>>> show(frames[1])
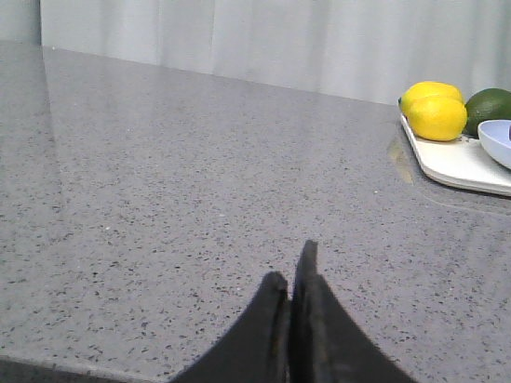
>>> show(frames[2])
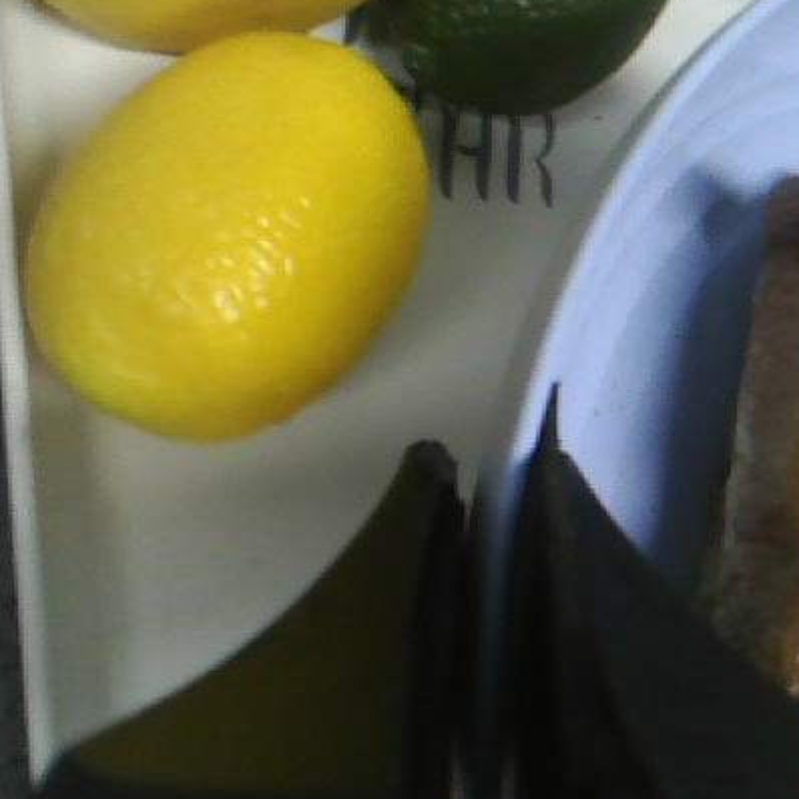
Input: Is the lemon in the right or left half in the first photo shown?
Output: Right
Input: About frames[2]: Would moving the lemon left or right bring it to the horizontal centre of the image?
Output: Right
